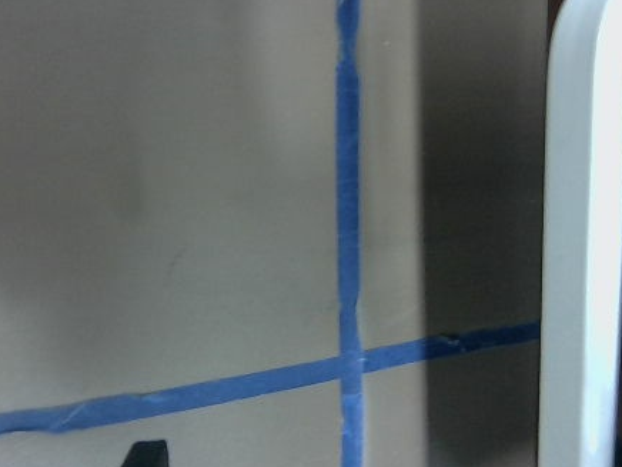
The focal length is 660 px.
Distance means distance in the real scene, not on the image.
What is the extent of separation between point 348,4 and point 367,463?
196 millimetres

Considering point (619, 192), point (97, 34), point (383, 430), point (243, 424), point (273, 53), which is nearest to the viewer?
point (619, 192)

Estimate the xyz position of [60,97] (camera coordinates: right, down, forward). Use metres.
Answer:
(-0.084, -0.046, 0.221)

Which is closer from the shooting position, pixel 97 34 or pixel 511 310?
pixel 97 34

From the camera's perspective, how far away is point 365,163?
26.8cm

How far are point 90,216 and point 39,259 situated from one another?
0.022 m

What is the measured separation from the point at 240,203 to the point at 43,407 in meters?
0.102

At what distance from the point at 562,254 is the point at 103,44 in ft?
0.536

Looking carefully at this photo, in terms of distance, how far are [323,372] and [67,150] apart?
5.30 inches

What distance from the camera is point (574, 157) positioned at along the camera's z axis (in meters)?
0.140

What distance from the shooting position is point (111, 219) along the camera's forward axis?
236 mm

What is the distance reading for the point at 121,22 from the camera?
22.3 cm

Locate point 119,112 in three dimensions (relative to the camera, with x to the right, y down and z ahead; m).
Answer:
(-0.067, -0.042, 0.229)

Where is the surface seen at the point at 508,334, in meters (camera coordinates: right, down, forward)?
(0.093, 0.048, 0.312)

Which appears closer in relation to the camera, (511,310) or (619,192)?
(619,192)

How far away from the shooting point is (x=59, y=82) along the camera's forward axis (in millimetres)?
220

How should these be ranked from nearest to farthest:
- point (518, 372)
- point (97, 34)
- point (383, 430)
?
point (97, 34) → point (383, 430) → point (518, 372)

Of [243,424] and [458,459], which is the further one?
[458,459]

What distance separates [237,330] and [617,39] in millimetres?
175

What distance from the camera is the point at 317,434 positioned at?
0.284m

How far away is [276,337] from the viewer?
268 millimetres

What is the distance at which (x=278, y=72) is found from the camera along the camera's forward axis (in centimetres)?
24.7

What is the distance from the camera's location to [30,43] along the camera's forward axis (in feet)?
0.705
